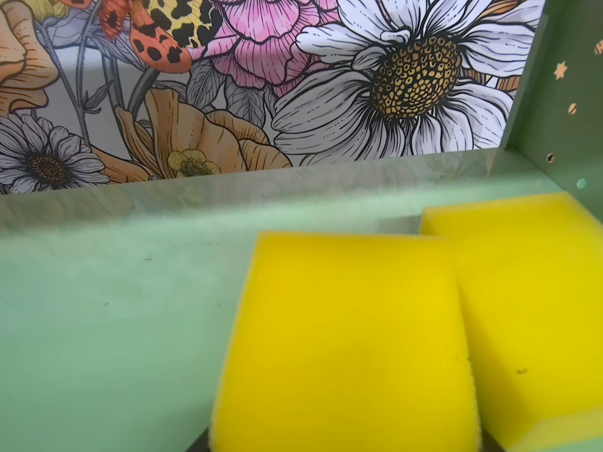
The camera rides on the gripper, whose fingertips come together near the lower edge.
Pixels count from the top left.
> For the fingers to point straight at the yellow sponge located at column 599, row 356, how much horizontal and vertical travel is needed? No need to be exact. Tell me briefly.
It needs 73 millimeters right and 25 millimeters up.
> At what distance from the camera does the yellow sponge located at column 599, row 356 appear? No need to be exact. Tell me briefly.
Estimated at 85 millimeters.
